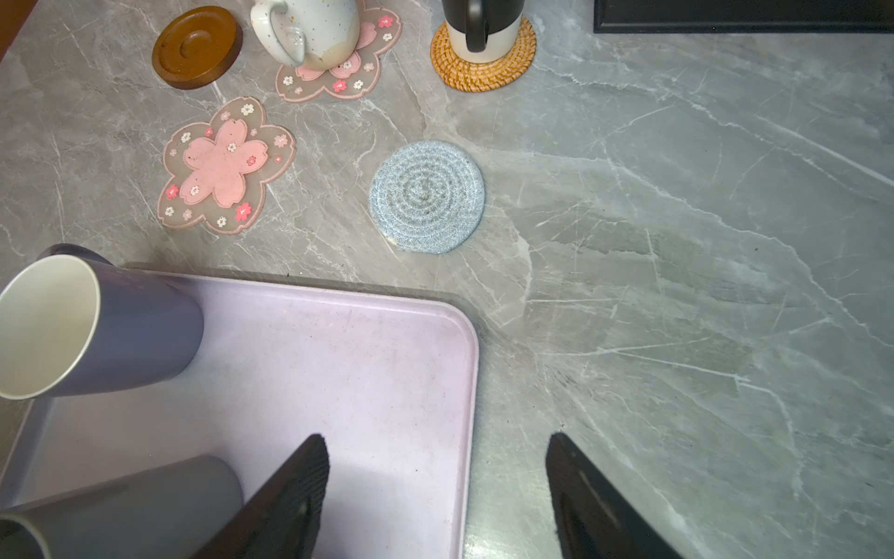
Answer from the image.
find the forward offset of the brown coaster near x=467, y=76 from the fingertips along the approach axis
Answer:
30.0 centimeters
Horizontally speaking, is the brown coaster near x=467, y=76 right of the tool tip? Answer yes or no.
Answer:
yes
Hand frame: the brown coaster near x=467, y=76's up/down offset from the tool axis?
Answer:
up 10.8 centimeters
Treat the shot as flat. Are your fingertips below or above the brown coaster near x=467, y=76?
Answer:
below
